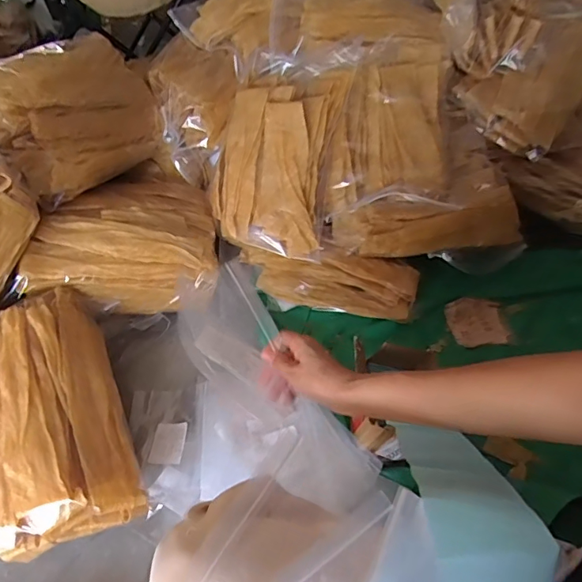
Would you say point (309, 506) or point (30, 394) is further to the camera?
point (30, 394)

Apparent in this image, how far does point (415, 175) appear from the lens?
0.986m

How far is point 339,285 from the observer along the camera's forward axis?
101.3cm

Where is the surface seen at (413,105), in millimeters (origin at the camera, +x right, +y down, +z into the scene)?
(245, -376, 1033)

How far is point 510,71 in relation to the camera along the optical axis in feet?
3.593

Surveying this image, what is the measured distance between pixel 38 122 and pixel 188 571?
754 millimetres

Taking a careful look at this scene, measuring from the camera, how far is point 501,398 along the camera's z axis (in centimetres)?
42.2

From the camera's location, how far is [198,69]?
1.078 metres

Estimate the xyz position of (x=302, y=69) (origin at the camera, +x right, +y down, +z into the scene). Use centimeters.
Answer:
(1.9, -47.4, 106.8)

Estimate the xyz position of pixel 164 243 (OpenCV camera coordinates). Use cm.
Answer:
(-24.4, -8.9, 88.9)

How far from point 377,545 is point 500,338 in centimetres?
70.0

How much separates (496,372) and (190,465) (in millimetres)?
540

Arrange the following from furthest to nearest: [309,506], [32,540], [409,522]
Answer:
[32,540] > [309,506] > [409,522]

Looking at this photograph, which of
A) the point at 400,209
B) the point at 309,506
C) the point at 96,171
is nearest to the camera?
the point at 309,506

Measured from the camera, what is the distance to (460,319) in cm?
99.4

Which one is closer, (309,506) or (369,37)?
(309,506)

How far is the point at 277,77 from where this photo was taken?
3.418 feet

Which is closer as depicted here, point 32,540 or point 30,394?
point 32,540

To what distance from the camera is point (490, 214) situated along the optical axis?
98.3 cm

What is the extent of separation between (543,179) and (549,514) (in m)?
0.726

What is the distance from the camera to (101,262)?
32.85 inches

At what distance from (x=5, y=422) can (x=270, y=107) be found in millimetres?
762

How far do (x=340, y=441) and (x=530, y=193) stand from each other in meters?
0.716
